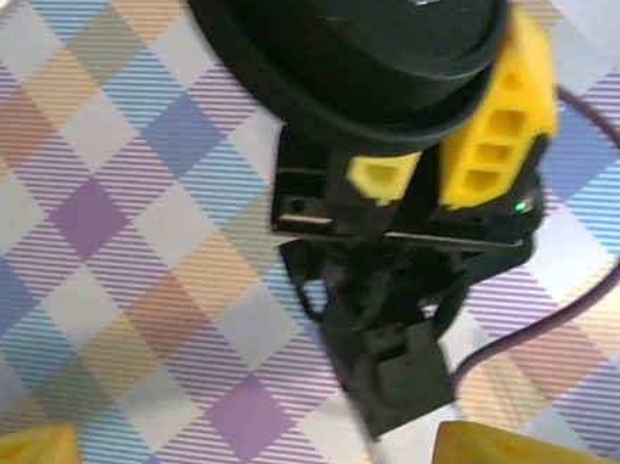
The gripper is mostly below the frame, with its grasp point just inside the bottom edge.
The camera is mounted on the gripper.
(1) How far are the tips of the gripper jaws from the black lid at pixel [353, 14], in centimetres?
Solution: 8.3 centimetres
